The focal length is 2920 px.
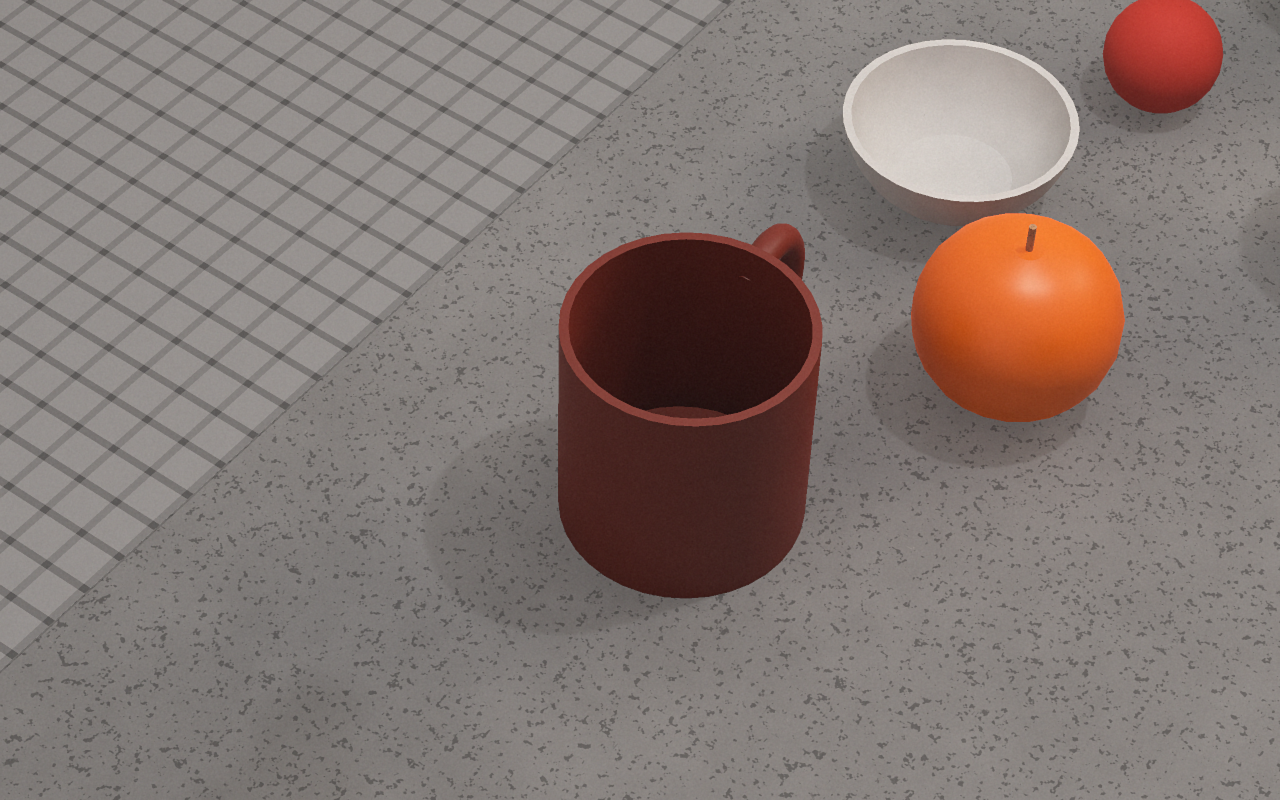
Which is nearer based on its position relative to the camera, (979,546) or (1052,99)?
(979,546)

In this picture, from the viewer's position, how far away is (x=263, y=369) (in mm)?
1895

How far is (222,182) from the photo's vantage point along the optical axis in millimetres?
2008

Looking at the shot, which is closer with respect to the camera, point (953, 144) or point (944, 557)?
point (944, 557)

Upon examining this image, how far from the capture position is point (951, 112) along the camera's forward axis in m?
1.051

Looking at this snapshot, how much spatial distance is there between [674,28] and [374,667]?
1285 mm

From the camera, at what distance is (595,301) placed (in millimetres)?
903

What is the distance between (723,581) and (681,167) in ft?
0.630

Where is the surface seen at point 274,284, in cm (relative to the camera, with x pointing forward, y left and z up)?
(194.5, 24.4, 7.7)

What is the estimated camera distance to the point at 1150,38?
103.6cm

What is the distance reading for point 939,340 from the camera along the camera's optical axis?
934 millimetres

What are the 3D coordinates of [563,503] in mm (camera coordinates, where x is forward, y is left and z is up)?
(922, 24, -33)

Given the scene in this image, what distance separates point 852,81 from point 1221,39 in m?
0.137

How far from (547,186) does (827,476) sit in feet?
0.532

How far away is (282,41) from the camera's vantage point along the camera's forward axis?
6.907 feet

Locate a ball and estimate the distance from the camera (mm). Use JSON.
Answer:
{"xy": [1163, 54], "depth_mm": 1034}

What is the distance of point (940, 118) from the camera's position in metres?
1.051

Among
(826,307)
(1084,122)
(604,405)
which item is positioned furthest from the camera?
(1084,122)
